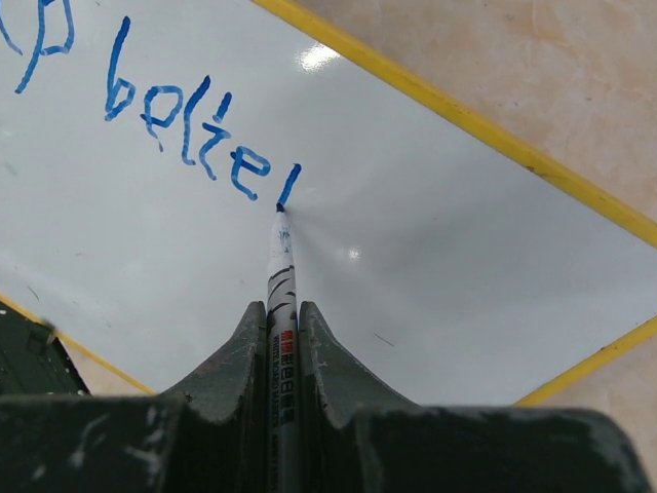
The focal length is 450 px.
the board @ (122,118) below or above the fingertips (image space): above
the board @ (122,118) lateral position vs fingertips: left: 7.4 centimeters
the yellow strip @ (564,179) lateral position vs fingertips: right: 9.3 centimeters
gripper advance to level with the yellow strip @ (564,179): 3.4 centimeters
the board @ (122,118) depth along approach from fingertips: 9.0 centimeters
